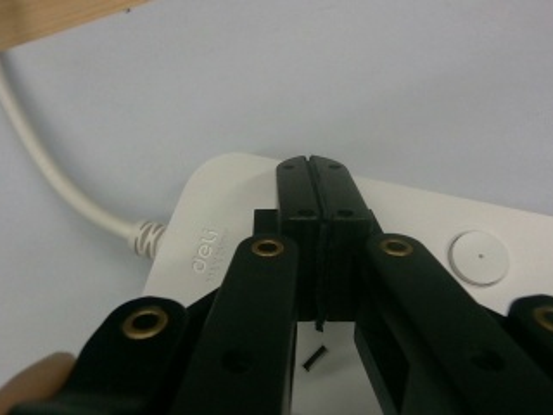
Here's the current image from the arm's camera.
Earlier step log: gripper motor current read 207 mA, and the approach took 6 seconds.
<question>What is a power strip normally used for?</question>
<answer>Supplying electricity to several devices</answer>
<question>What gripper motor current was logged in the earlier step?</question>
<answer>207 mA</answer>
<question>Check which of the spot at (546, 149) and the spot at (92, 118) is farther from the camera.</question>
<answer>Depth comparison of the spot at (546, 149) and the spot at (92, 118): the farther is the spot at (92, 118).</answer>
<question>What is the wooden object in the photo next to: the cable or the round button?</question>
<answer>The wooden object is next to the cable.</answer>
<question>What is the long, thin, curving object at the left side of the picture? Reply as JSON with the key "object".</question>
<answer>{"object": "cable"}</answer>
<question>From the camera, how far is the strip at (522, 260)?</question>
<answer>The strip at (522, 260) has a depth from the camera of 10.0cm.</answer>
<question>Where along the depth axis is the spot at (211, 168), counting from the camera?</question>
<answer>Along the camera's viewing axis, the spot at (211, 168) is 12.3cm out.</answer>
